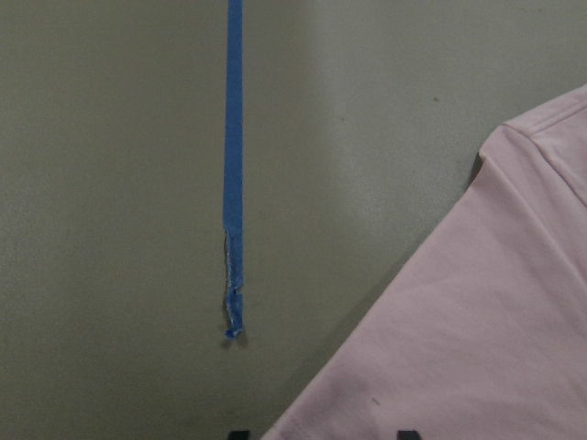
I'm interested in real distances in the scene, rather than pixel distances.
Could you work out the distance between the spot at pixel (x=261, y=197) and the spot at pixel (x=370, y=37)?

0.143 m

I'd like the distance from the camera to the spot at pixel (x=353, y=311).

0.194 m

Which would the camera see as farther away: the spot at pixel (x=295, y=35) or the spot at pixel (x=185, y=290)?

the spot at pixel (x=295, y=35)

